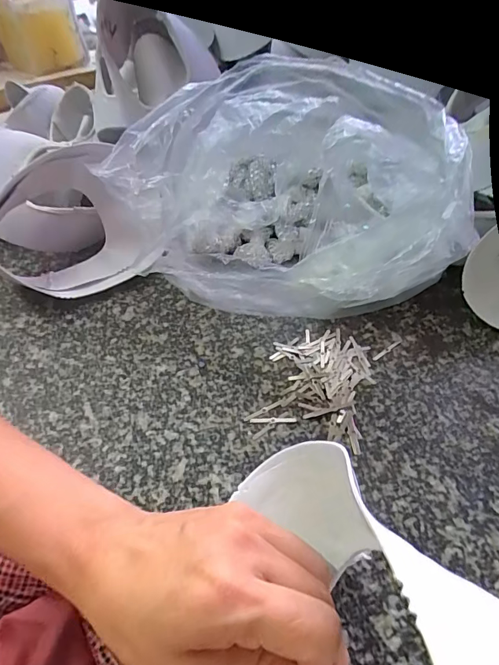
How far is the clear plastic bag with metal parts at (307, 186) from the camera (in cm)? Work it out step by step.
Edge pixels: (94, 174), (472, 174)
True size ≈ 29.9 cm
Size in pixels = 472 - 94 = 378 px
Focal length ≈ 410 px
Distance = focal length × true size / size in pixels = 410 × 29.9 / 378 = 32.4 cm
